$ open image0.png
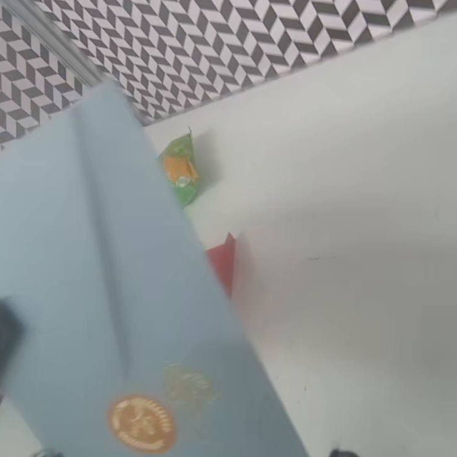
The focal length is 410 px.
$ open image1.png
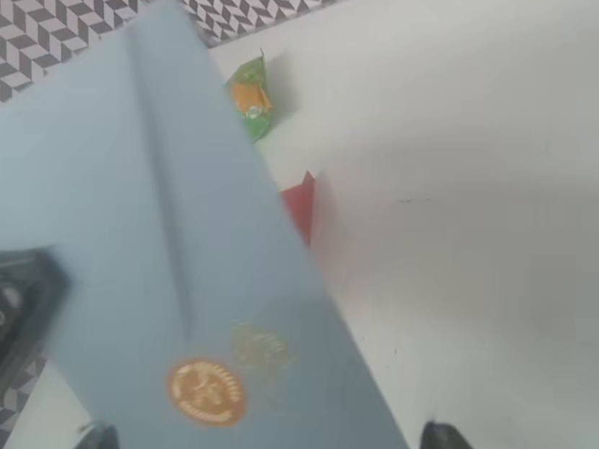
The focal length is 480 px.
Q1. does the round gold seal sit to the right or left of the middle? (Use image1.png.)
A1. left

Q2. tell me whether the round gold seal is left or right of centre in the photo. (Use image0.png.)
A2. left

